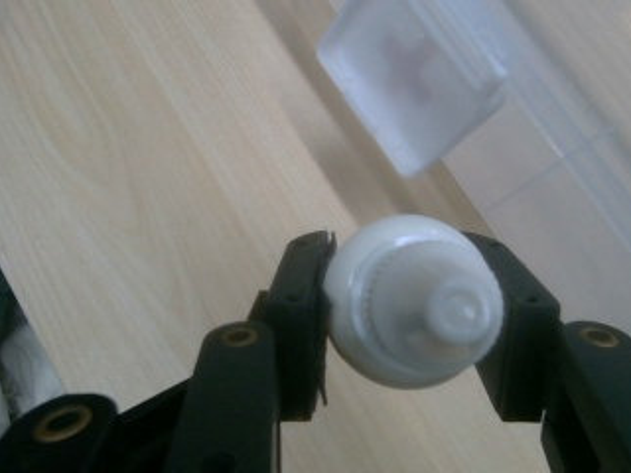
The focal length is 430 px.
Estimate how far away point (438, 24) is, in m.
0.14
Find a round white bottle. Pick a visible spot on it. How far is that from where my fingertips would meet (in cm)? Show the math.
Where the fingertips would meet: pixel (386, 261), depth ≈ 11.2 cm
Round white bottle: pixel (413, 300), depth ≈ 7.0 cm
Forward = object depth − fingertip depth = 7.0 − 11.2 = -4.2 cm
Right of the fingertips ≈ 0.1 cm
Down from the fingertips ≈ 0.4 cm
Straight-line distance = √(forward² + right² + down²) = √((-4.2)² + 0.1² + 0.4²) = 4.2 cm
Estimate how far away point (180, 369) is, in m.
0.20
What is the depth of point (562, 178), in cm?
23.1
